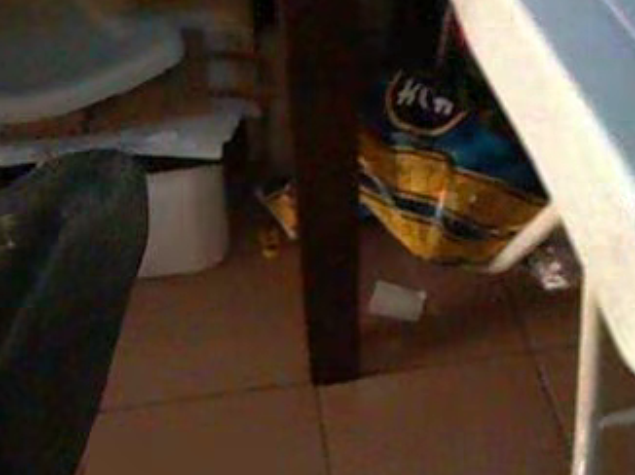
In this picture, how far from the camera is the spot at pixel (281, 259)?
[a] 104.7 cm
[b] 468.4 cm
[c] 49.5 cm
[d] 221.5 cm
[a]
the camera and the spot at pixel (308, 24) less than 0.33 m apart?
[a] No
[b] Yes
[a]
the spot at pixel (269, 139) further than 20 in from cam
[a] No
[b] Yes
[b]
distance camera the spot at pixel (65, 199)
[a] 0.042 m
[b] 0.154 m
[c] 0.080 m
[c]
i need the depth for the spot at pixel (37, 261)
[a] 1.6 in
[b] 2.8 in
[b]
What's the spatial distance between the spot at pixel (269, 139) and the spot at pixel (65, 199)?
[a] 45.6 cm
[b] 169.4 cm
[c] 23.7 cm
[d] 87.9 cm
[d]
